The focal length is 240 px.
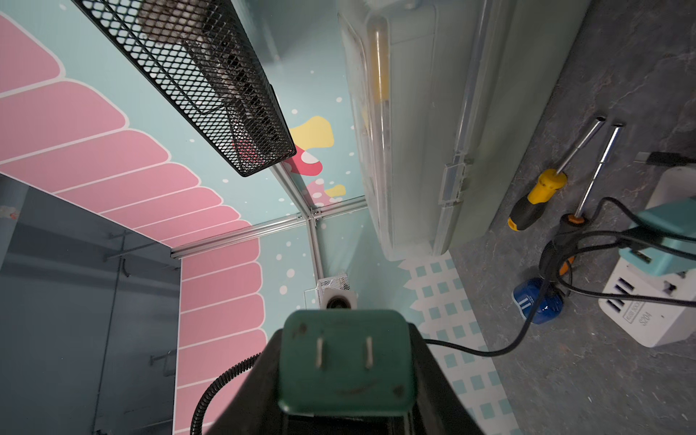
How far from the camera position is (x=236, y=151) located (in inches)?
12.10

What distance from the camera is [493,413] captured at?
2.111ft

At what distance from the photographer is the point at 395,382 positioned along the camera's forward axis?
2.75 inches

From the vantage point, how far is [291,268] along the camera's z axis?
861 millimetres

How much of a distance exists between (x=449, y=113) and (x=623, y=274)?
0.221 m

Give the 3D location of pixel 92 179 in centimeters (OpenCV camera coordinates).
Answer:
(-57.4, -6.7, 55.8)

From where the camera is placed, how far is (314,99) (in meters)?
0.501

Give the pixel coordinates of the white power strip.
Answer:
[657, 316]

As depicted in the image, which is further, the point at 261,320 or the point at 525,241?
the point at 261,320

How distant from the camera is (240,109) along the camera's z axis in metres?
0.268

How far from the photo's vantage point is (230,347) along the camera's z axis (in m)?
0.794

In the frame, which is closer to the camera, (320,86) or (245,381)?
(245,381)

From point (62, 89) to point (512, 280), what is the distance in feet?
2.694

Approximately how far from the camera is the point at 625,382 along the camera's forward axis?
28.5cm

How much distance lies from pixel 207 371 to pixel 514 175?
0.966 m

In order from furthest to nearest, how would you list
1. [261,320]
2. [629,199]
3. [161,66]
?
[261,320]
[629,199]
[161,66]

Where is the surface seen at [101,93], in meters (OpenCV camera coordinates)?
(-0.401, -0.182, 0.404)

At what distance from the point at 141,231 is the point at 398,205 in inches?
33.25
